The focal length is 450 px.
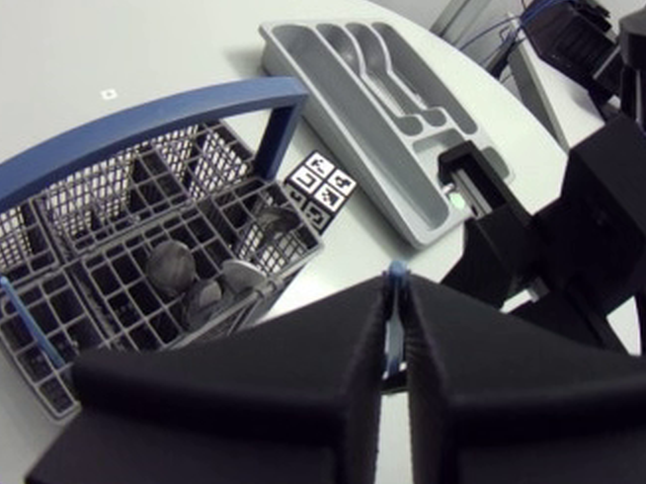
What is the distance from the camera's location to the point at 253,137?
1.686 ft

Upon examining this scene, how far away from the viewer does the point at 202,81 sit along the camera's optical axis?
525mm

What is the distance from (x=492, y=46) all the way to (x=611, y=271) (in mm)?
1618

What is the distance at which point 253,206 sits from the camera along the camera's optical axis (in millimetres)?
317

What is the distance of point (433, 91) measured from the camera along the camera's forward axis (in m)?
0.695

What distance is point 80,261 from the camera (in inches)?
9.26

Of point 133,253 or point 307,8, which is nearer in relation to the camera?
point 133,253

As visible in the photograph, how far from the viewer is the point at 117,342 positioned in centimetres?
22.7

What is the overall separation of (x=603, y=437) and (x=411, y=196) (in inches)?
21.19

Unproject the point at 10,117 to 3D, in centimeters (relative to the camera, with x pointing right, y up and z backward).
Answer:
(-33.6, 11.1, -37.7)

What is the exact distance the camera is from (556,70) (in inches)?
47.50

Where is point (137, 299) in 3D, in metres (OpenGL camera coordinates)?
(-0.110, -0.036, -0.249)

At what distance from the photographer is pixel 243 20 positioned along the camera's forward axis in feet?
2.067

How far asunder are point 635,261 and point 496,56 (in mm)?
1496

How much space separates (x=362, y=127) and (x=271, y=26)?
0.610 ft

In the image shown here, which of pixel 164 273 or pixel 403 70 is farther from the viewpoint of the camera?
pixel 403 70

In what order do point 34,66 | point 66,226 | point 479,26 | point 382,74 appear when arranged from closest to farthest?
point 66,226
point 34,66
point 382,74
point 479,26

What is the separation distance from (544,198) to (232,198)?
2.012ft

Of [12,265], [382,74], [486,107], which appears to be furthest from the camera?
[486,107]

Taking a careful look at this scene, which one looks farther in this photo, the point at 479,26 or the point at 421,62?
the point at 479,26

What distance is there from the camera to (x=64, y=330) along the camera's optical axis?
21.1cm

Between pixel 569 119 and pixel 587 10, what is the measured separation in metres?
0.413

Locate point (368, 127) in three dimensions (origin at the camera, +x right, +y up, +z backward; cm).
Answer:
(5.9, 15.1, -57.7)
